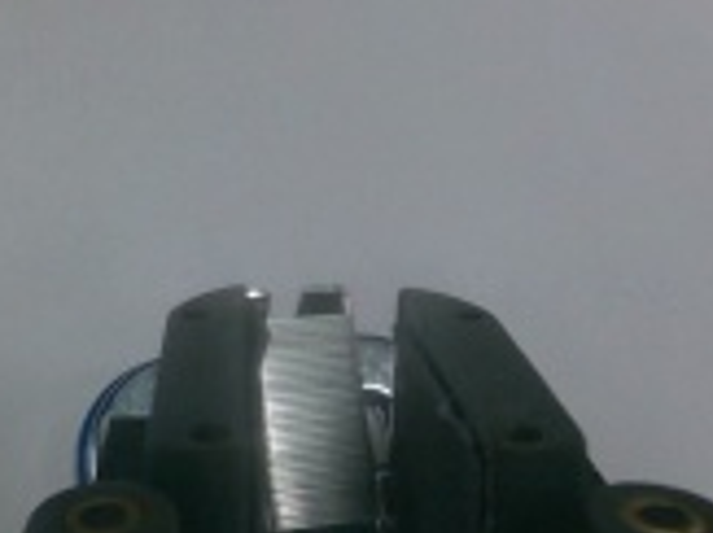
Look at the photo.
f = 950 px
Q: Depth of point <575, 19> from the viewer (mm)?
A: 199 mm
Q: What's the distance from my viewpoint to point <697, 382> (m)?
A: 0.162 m
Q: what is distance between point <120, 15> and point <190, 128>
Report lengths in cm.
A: 3.1 cm
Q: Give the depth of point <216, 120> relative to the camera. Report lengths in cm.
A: 17.5 cm
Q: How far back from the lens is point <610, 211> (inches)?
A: 7.0 in
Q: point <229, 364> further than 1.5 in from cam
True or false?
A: true
